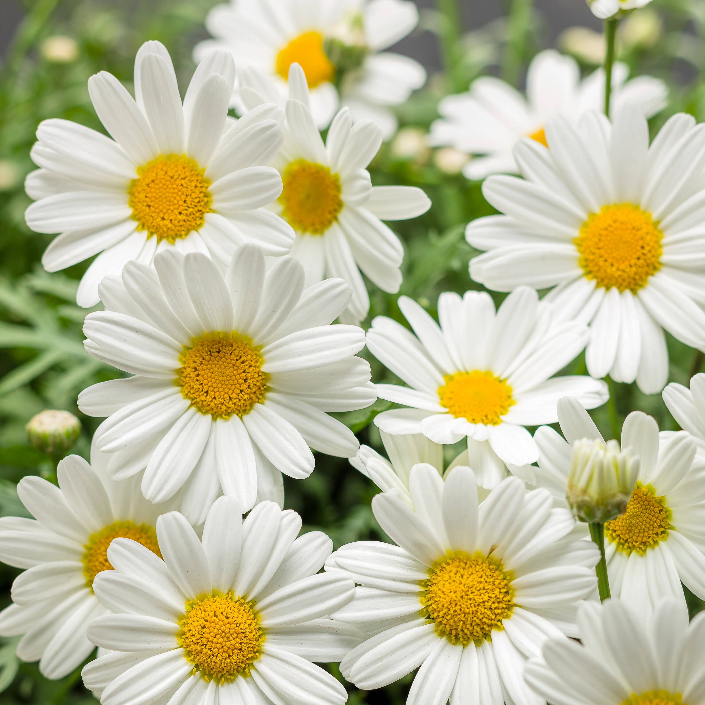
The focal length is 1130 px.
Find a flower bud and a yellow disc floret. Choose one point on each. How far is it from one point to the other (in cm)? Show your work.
Flower bud: pixel (600, 479), depth ≈ 14.6 cm
Yellow disc floret: pixel (467, 597), depth ≈ 15.8 cm
Difference across the image ≈ 2.4 cm
Depth difference = 15.8 − 14.6 = 1.2 cm
Straight-line distance = √(difference across the image² + depth difference²) = √(2.4² + 1.2²) = 2.7 cm
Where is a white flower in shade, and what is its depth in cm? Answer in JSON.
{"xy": [222, 376], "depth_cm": 16.8}
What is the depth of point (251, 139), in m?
0.168
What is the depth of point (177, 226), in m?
0.175
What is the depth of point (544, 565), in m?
0.155
